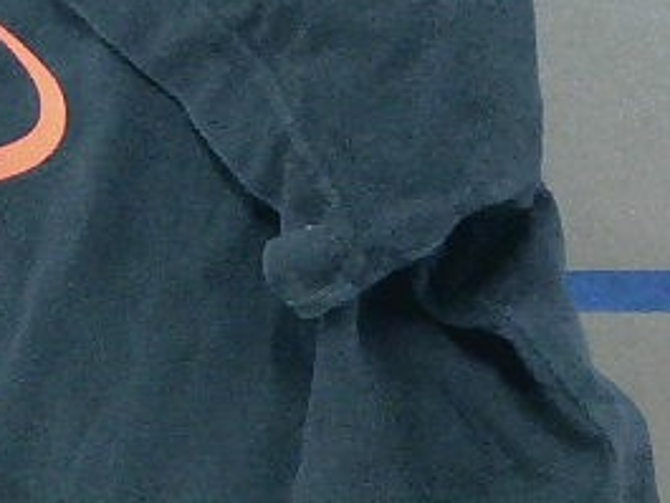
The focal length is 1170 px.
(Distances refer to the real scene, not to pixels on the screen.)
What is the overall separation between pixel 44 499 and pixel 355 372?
3.31 inches

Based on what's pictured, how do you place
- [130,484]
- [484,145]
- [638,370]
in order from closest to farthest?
1. [484,145]
2. [638,370]
3. [130,484]

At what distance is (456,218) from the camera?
24.1 cm

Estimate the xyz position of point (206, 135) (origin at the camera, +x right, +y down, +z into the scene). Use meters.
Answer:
(-0.031, -0.028, 0.290)

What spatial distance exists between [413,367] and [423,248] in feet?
0.11

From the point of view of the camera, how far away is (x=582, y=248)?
10.62 inches

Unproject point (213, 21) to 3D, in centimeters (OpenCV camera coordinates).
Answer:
(-2.8, -5.5, 28.8)

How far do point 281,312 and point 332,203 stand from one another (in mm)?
39

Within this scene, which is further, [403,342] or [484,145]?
[403,342]

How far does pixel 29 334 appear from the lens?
11.78 inches

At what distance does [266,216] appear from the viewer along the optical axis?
28.6 centimetres

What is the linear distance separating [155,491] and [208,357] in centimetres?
3.4

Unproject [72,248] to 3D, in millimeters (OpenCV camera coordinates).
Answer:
(-64, 0, 300)

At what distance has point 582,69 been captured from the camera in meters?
0.28

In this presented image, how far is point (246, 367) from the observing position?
0.925 ft

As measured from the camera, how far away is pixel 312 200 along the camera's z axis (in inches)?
10.24

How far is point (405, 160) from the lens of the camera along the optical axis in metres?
0.25

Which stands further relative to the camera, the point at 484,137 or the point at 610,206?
the point at 610,206

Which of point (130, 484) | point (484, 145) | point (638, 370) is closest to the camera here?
point (484, 145)

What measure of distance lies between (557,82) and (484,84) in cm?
3.8

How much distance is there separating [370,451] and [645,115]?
0.10 m

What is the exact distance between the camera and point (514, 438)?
0.26 meters
